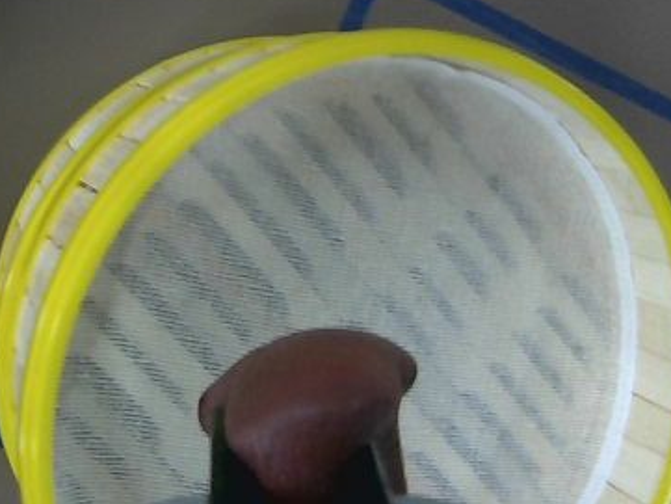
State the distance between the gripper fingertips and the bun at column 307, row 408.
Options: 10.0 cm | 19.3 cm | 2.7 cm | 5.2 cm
2.7 cm
